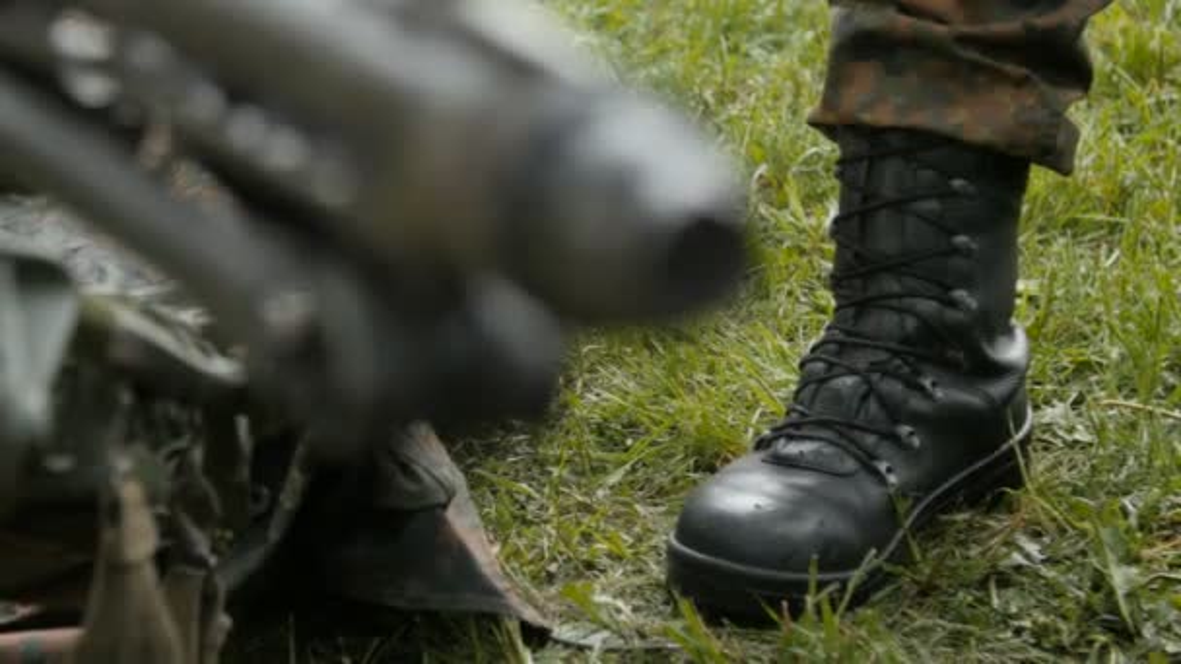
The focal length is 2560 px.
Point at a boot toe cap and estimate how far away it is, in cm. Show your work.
Position in the image: (783, 521)
Edge pixels: (680, 519), (892, 521)
Size in pixels = √((892 − 680)² + (521 − 519)²) = 212 px
Physical size ≈ 11.1 cm
Distance = focal length × physical size / size in pixels = 2560 × 11.1 / 212 = 134.0 cm
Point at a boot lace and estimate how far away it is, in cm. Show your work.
Position in the image: (888, 350)
Edge pixels: (845, 451), (927, 148)
Size in pixels = √((927 − 845)² + (451 − 148)²) = 314 px
Physical size ≈ 17.1 cm
Distance = focal length × physical size / size in pixels = 2560 × 17.1 / 314 = 139.4 cm
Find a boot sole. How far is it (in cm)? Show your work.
Position in the image: (793, 589)
Edge pixels: (696, 604), (1022, 476)
Size in pixels = √((1022 − 696)² + (604 − 476)²) = 350 px
Physical size ≈ 18.2 cm
Distance = focal length × physical size / size in pixels = 2560 × 18.2 / 350 = 133.1 cm
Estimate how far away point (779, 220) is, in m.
1.80
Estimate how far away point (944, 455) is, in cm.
139.1
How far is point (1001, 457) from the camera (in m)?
1.42
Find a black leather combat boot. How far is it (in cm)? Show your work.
Position in the image: (878, 385)
Edge pixels: (766, 614), (995, 156)
Size in pixels = √((995 − 766)² + (614 − 156)²) = 512 px
Physical size ≈ 27.8 cm
Distance = focal length × physical size / size in pixels = 2560 × 27.8 / 512 = 139.0 cm
